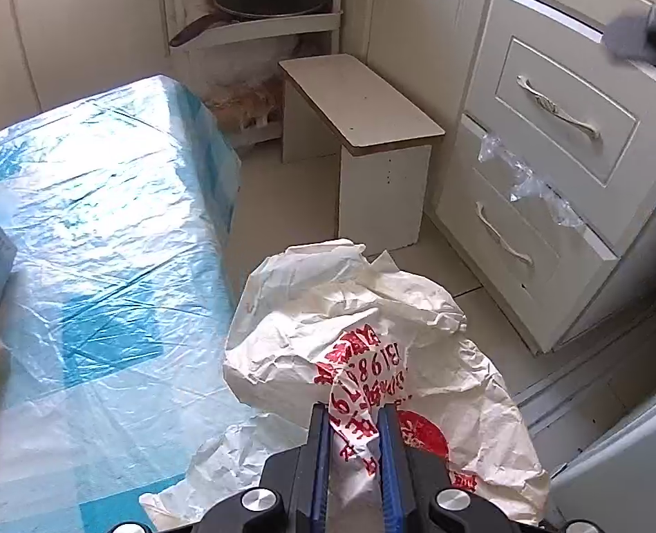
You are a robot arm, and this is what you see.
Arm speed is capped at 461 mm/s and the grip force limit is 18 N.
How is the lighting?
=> The scene is brightly lit, with strong glare on the shiny blue table cover.
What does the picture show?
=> A gripper holds a crumpled white bag with red printing in a room with a blue-covered table, a small white bench and white drawers.
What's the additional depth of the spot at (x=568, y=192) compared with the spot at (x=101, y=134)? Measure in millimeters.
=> about 157 mm
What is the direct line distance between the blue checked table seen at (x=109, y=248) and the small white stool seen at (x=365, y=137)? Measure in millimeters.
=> about 473 mm
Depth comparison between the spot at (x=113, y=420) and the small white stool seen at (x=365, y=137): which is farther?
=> the small white stool seen at (x=365, y=137)
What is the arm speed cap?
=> The arm speed is capped at 461 mm/s.
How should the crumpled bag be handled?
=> Grip it gently and lift slowly, since thin, crumpled material can tear.
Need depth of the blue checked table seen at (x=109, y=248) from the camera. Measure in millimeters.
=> about 228 mm
